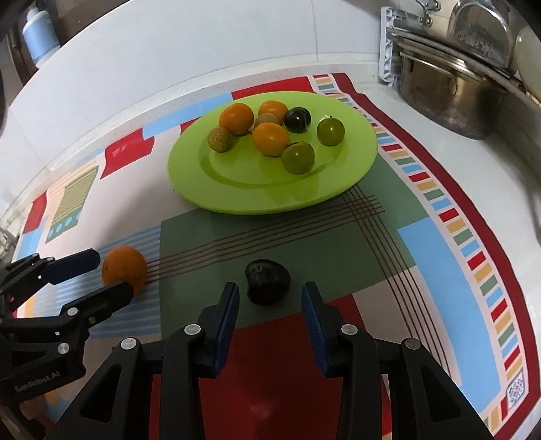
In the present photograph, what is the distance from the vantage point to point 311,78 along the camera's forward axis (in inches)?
11.71

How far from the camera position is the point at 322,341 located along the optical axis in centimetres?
7.1

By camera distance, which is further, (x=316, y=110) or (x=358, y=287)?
(x=316, y=110)

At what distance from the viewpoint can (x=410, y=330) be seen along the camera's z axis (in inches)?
4.07

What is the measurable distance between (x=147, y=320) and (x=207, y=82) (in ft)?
1.090

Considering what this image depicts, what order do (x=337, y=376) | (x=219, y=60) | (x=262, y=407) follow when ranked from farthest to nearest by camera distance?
(x=219, y=60), (x=262, y=407), (x=337, y=376)

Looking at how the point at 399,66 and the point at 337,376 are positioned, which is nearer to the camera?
the point at 337,376

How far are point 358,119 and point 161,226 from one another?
0.752 ft

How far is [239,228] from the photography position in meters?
0.168

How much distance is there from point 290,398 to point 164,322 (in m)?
0.097

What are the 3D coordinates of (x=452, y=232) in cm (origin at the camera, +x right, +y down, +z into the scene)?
(15.1, 0.8, 13.6)

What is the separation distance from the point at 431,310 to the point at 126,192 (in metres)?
0.320

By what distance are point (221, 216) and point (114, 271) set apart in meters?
0.097

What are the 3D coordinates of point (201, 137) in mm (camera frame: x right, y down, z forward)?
(-81, -98, 237)

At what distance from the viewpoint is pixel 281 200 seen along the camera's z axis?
15.5 cm

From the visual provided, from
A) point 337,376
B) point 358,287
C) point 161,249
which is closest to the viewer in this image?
point 337,376

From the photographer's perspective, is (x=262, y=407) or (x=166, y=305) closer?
(x=262, y=407)

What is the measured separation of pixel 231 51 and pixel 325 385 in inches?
15.85

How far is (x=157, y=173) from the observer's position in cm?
23.5

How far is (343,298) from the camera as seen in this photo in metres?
0.125

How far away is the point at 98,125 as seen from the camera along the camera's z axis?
0.902 feet

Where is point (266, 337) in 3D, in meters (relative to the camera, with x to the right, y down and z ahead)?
(-0.002, 0.070, 0.117)

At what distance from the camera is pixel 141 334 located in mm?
124
